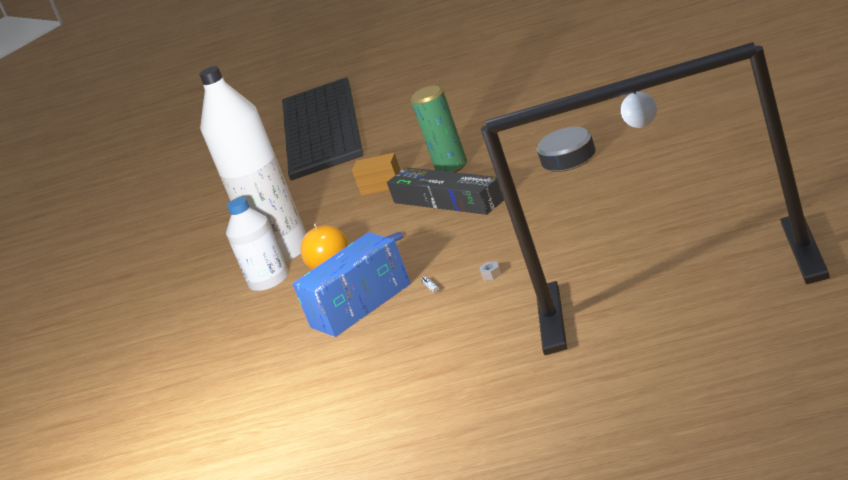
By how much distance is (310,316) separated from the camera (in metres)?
2.309

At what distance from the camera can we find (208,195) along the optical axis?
9.389ft

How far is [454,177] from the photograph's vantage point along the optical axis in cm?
251.6

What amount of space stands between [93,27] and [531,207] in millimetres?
1872

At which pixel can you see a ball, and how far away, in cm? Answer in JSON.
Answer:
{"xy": [638, 109], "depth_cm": 198.4}

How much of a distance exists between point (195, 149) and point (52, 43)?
106.3 cm

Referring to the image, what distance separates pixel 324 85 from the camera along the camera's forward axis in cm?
310.8

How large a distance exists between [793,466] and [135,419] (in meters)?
0.936

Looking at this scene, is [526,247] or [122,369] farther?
[122,369]

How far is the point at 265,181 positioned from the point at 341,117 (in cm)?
47.7

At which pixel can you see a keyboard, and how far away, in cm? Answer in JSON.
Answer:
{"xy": [320, 129], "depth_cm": 292.4}

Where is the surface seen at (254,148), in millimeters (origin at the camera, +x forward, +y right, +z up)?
(2463, -250, 135)

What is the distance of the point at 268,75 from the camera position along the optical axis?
3.297 m

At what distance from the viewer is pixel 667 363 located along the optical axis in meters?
1.973

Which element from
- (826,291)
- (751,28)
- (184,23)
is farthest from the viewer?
(184,23)

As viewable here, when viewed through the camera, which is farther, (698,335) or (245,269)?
(245,269)

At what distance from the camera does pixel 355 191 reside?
268.3 centimetres

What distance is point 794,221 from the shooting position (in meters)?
2.065

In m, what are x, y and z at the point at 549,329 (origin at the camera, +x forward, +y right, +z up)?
(2.101, 0.158, -0.112)
